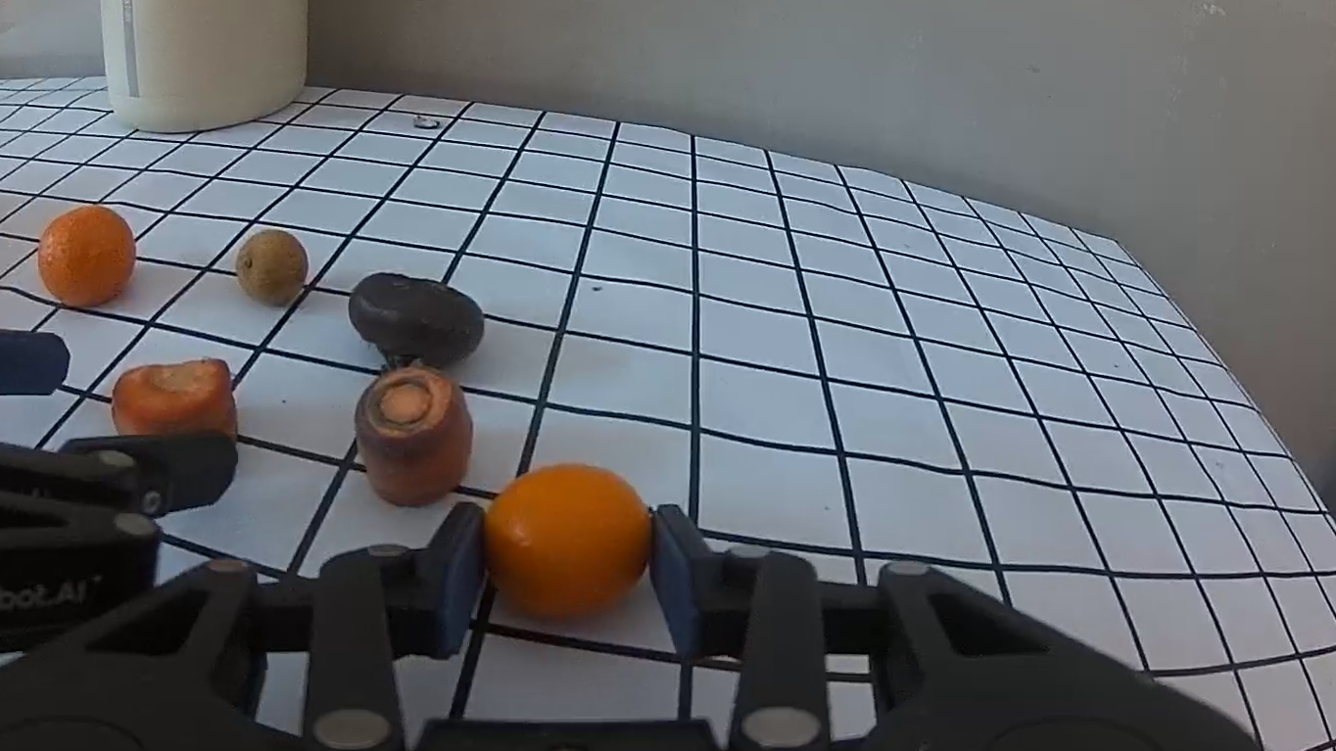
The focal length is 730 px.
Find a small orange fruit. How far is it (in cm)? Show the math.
Pixel: (568, 540)
Opposite edges: (567, 463), (567, 620)
Span in the image = 620 − 463 = 157 px
Real span ≈ 3.1 cm
Depth = focal length × real span ÷ span in the image = 730 × 3.1 ÷ 157 = 14.4 cm
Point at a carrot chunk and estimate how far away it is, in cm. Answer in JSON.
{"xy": [176, 396], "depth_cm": 17.3}
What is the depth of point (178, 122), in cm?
37.0
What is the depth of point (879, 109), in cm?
44.3
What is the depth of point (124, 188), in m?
0.317
